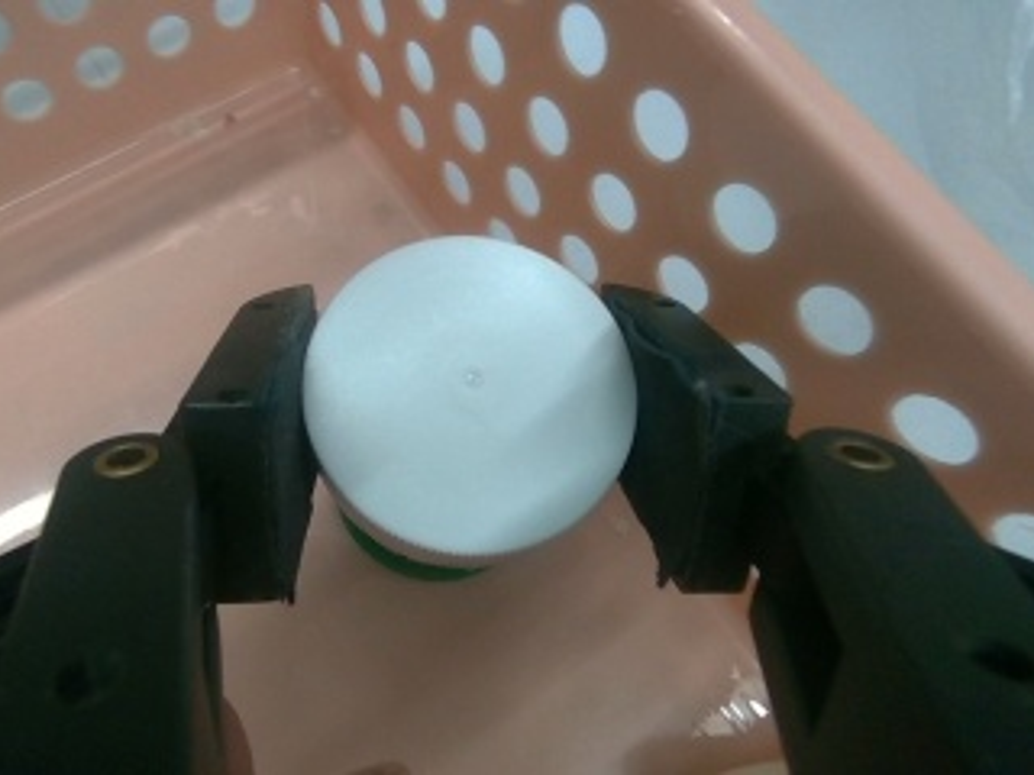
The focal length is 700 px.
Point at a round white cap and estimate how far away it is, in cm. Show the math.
Location: (466, 389)
Opposite edges: (396, 249), (542, 541)
Apparent size = √((542 − 396)² + (541 − 249)²) = 326 px
Actual size ≈ 3.8 cm
Distance from the camera = focal length × actual size / apparent size = 700 × 3.8 / 326 = 8.2 cm
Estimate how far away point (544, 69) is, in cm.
9.5
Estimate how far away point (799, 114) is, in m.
0.068
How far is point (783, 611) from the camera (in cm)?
6.6
